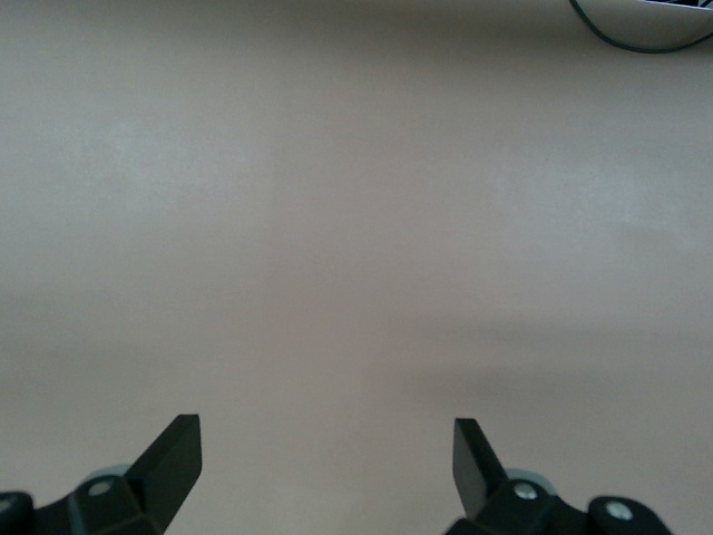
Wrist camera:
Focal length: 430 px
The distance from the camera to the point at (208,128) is 54.5 cm.
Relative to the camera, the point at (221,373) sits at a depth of 57.4 cm.
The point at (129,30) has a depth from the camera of 52.8 cm.
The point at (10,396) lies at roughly 56.3 cm from the camera.
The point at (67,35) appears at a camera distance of 52.5 cm.
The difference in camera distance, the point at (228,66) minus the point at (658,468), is -8.1 cm.
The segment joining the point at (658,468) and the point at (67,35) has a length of 98.6 cm.
